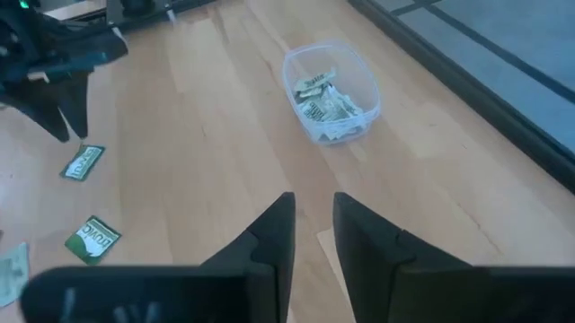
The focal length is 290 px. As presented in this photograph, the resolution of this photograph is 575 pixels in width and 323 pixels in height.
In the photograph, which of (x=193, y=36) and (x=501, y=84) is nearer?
(x=193, y=36)

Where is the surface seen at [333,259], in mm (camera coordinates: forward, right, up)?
(268, 43, -91)

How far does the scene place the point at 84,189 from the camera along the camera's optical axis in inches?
13.73

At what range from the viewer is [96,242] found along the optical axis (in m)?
0.306

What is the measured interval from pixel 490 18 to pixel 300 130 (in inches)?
83.62

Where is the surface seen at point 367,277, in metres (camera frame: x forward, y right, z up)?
(0.077, 0.021, -0.031)

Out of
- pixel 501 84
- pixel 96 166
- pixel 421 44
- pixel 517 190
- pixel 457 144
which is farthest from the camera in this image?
pixel 501 84

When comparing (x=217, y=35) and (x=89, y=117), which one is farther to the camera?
(x=217, y=35)

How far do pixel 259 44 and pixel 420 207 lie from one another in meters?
0.352

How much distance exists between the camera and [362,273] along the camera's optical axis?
8.0cm

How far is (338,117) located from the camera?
0.348 m

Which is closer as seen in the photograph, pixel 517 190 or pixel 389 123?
pixel 517 190

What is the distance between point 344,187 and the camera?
1.018 feet

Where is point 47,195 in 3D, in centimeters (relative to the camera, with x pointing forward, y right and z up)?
(35.0, -29.0, -4.1)

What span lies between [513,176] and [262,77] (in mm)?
329

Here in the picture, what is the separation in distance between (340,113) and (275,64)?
154 millimetres

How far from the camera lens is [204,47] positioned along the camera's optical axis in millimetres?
492

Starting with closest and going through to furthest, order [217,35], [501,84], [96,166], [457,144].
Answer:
[457,144] < [96,166] < [217,35] < [501,84]

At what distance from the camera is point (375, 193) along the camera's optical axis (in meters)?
0.301

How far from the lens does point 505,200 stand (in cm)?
28.1

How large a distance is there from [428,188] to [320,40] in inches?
11.43

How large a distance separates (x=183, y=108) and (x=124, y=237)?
0.190 meters

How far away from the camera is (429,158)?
12.51 inches
